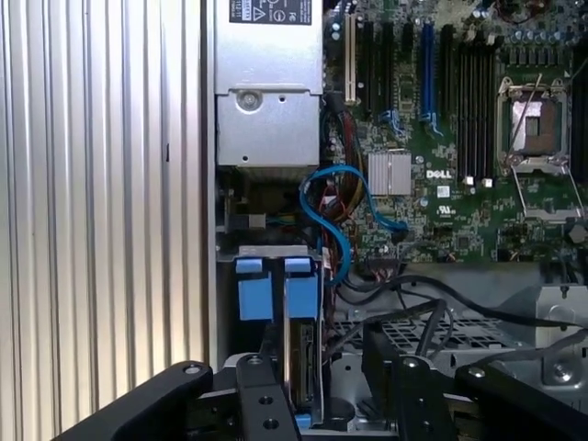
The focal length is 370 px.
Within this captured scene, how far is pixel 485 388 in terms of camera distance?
93 millimetres

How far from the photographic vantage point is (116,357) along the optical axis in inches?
14.94

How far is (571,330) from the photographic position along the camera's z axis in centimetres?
29.6

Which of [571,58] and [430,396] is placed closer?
[430,396]

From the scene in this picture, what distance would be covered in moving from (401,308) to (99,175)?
346mm

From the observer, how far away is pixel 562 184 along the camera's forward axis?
1.262ft

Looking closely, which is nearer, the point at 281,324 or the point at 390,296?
the point at 281,324

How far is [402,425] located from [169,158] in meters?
0.36

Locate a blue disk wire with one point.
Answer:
[345, 239]

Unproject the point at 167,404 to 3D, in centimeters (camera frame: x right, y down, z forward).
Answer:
(-3.1, 4.5, 9.0)

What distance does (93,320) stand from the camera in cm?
37.9

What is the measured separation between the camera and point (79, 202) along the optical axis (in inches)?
14.65

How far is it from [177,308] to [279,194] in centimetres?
16.2

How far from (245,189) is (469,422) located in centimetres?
21.7

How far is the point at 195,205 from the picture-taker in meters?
0.38

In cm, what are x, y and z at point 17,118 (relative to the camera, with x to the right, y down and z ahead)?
(-28.0, -10.8, 36.5)

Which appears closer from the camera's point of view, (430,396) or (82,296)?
(430,396)

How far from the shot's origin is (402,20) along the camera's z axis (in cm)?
36.5
